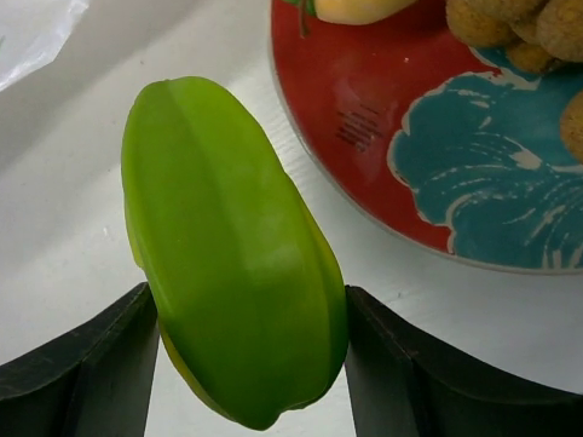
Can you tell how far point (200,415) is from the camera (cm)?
26.1
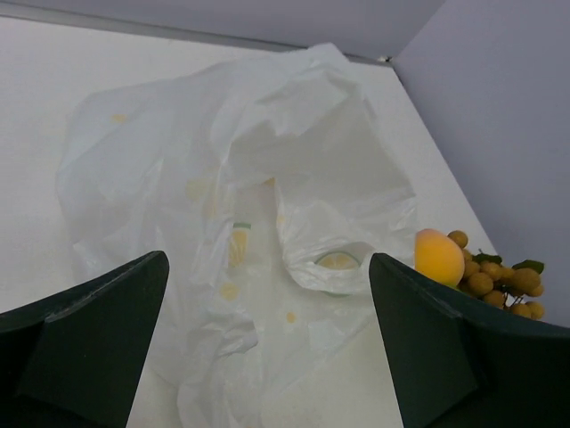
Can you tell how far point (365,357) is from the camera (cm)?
42.5
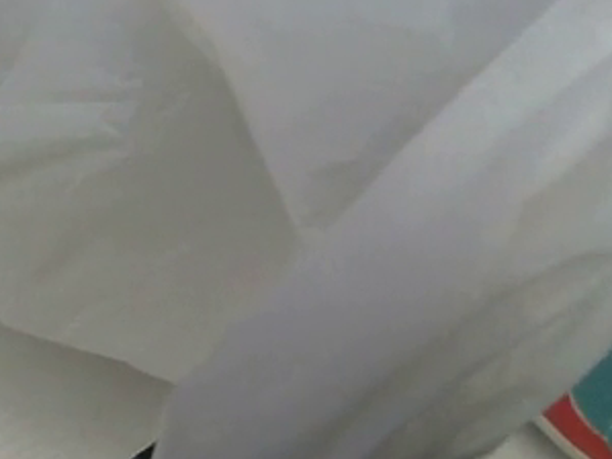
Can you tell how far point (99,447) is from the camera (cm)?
25.6
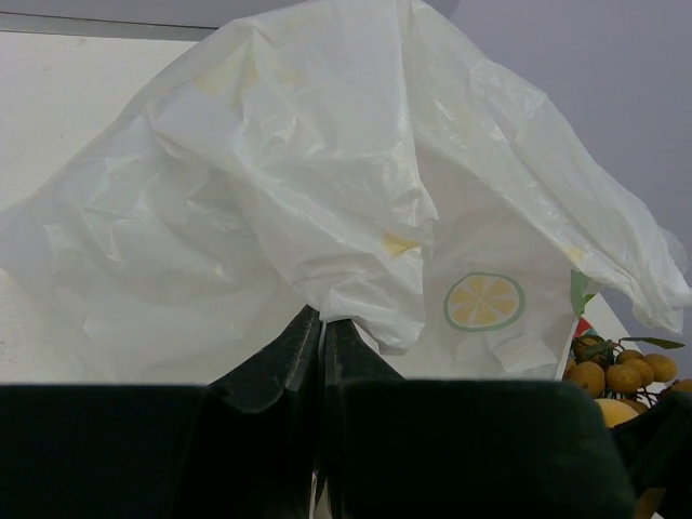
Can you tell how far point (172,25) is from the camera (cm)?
46.2
